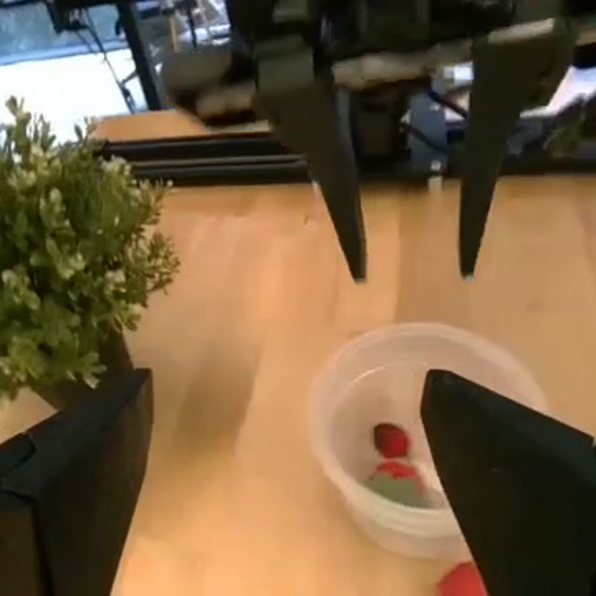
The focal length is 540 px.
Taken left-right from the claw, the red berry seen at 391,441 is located 8.3 cm right.
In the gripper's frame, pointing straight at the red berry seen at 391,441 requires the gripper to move down.
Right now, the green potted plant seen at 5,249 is 19.2 cm from the gripper tips.
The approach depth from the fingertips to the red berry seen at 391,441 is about 17.4 cm.
